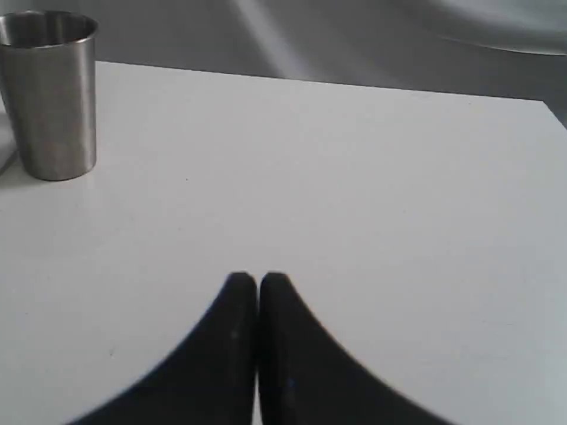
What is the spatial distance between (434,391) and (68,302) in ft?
0.76

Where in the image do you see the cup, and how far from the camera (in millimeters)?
(42,94), 388 millimeters

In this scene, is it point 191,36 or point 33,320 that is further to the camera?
point 191,36

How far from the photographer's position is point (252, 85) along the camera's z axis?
65.6cm

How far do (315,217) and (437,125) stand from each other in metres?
0.26

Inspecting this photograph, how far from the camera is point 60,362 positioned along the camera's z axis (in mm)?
297

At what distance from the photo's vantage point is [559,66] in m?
1.20

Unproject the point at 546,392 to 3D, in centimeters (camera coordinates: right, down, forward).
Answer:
(15.6, 10.7, 32.8)

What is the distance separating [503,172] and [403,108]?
15.5 centimetres

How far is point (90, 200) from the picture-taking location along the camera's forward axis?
42.4 cm

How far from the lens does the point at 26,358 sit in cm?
29.6

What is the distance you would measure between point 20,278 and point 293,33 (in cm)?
95.3

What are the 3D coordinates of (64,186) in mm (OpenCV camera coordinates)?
(-184, -22, 435)

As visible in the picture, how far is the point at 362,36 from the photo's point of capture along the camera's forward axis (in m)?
1.17

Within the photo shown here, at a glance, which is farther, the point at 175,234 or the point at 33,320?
the point at 175,234

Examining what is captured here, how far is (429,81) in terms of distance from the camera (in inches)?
48.22

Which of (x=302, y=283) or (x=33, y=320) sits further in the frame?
(x=302, y=283)

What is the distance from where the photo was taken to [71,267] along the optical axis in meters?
0.36
